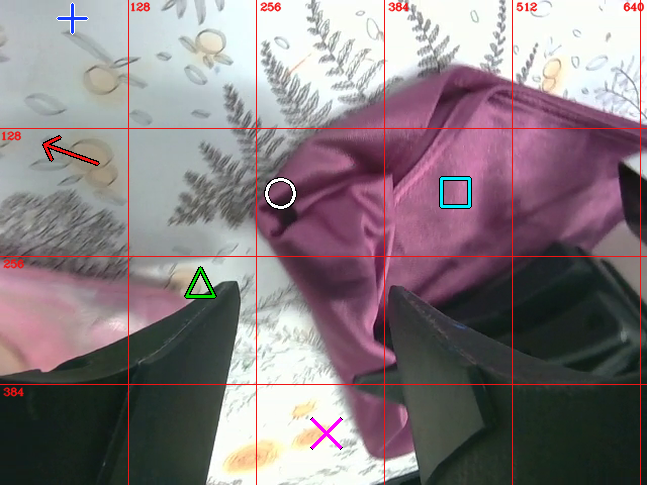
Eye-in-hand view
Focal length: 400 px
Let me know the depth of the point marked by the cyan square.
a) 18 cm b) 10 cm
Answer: a
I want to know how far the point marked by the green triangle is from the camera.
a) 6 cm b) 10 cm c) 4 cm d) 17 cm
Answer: d
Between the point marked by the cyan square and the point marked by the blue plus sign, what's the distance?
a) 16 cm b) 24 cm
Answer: a
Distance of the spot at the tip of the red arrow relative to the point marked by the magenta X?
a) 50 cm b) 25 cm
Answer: b
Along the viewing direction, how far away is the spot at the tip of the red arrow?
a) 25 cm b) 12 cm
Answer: b
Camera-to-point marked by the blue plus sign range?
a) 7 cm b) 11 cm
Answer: b
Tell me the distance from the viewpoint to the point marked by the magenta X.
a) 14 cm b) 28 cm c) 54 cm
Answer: b
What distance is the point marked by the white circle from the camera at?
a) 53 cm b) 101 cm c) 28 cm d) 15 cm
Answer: d
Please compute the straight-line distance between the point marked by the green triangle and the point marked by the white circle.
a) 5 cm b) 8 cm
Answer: a
